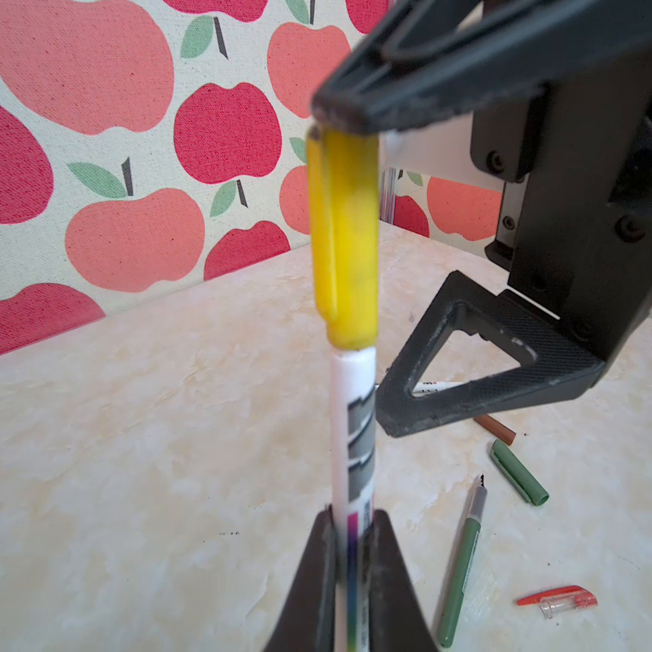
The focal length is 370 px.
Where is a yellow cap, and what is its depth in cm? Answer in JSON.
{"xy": [355, 322], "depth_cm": 7.0}
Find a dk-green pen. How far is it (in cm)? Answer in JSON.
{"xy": [471, 526], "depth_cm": 27.5}
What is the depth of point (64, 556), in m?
0.26
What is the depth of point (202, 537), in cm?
27.2
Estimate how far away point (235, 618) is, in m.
0.23
